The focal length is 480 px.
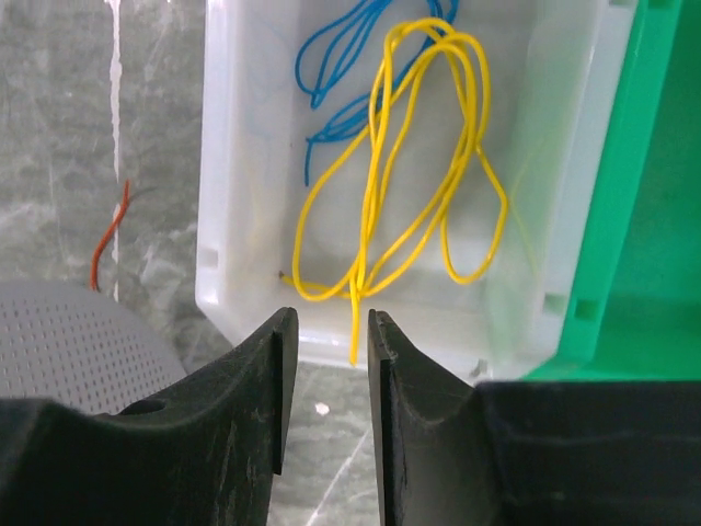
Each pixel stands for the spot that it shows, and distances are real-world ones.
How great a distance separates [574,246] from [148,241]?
0.198 m

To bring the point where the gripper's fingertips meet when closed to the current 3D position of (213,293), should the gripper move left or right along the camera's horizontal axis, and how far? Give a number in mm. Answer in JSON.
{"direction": "left", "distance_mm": 40}

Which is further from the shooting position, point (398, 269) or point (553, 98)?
point (398, 269)

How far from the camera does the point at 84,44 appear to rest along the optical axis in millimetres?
222

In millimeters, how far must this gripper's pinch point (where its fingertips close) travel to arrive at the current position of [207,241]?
48

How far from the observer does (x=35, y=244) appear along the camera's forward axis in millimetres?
250

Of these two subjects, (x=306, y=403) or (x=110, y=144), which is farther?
(x=306, y=403)

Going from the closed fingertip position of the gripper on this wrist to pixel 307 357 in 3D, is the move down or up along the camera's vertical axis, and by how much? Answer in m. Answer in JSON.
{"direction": "down", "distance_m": 0.023}

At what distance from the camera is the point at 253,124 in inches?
6.43

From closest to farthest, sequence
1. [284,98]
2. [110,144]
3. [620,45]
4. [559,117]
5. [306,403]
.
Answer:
[620,45]
[559,117]
[284,98]
[110,144]
[306,403]

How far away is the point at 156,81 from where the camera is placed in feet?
0.731

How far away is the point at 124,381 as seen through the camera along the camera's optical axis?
20.5 centimetres

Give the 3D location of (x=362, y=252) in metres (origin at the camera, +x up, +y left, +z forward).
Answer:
(0.005, -0.005, 0.216)

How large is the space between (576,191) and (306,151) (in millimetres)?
122

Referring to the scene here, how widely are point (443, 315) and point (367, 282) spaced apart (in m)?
0.040

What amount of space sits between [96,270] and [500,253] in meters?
0.204

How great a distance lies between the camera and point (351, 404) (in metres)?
0.253

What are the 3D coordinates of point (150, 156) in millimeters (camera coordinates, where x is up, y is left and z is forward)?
(52, 98, 232)

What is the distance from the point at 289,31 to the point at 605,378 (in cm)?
19.6

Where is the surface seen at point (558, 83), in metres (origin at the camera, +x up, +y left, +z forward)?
(0.059, -0.068, 0.156)

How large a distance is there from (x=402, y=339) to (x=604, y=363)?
133mm

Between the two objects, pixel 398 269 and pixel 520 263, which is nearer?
pixel 520 263

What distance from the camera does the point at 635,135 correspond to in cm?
13.3

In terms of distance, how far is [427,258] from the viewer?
0.748 feet

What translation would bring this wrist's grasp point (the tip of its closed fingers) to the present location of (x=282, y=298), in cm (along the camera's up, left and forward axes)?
(0.2, 2.5, 6.7)

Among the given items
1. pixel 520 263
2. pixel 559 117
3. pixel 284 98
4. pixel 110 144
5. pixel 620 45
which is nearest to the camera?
pixel 620 45

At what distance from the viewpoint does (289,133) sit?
216 millimetres
